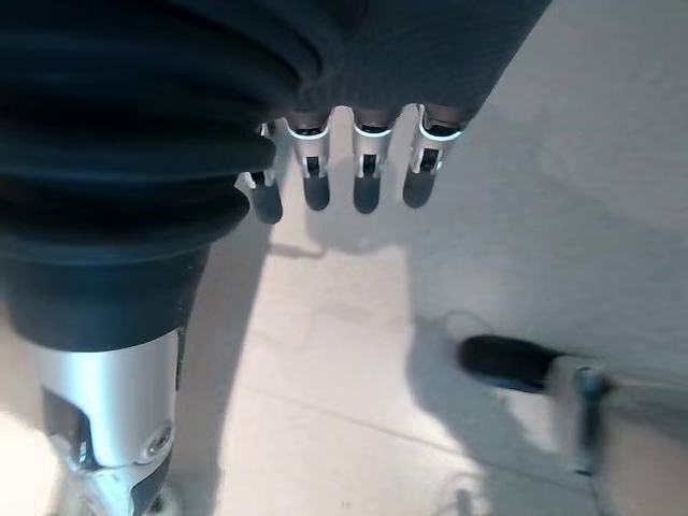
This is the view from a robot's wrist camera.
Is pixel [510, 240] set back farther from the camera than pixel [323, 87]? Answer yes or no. yes
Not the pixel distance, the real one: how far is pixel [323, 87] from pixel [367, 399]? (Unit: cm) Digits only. 51.8
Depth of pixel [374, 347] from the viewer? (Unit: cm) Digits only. 54.5
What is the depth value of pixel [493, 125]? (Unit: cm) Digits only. 55.5
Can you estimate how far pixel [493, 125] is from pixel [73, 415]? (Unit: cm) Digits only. 64.0
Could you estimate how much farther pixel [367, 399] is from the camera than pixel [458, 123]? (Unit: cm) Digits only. 41.8
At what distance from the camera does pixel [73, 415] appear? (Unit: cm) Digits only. 9.9
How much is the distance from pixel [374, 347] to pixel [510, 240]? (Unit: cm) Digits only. 26.6
